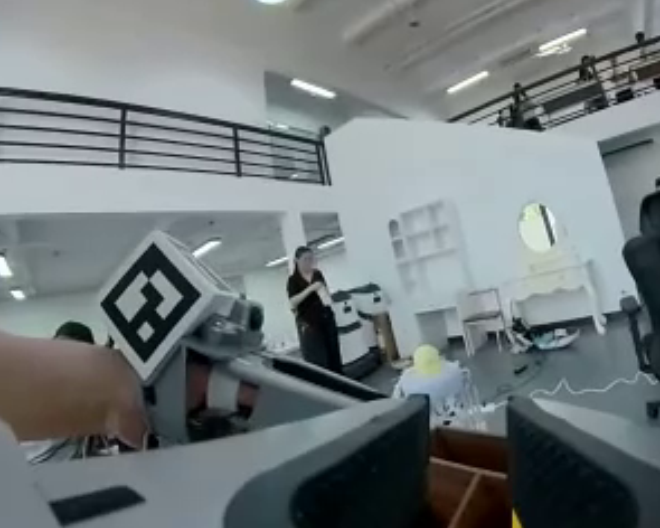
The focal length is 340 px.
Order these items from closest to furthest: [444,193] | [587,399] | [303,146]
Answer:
1. [587,399]
2. [444,193]
3. [303,146]

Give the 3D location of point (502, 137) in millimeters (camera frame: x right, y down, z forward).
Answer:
(2016, -1567, 3539)

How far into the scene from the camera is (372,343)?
4.667 meters

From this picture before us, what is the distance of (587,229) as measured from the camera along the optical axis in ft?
9.366

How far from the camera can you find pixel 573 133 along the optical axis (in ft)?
12.856

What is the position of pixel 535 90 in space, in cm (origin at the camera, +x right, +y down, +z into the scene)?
(354.9, -323.8, 484.2)

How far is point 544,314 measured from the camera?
3.166 m

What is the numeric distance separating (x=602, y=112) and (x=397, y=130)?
10.549ft

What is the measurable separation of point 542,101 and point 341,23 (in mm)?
4248

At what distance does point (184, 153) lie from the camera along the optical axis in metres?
4.471

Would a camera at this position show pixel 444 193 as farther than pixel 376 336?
No

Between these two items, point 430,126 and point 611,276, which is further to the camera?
point 430,126

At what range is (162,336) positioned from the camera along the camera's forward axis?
20.1 centimetres

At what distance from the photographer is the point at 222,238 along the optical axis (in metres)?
5.918

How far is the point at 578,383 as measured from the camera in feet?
6.291

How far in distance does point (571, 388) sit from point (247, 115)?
5441mm

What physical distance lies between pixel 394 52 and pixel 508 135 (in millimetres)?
4423

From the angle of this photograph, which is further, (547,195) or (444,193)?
(444,193)

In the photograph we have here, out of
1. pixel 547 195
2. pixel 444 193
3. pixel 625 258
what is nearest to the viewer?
pixel 625 258

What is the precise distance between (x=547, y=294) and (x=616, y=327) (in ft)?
2.763

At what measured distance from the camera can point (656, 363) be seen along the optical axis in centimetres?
89.0

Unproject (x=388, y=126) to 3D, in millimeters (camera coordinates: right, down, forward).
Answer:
(781, -2070, 4822)

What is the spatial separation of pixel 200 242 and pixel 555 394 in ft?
18.279
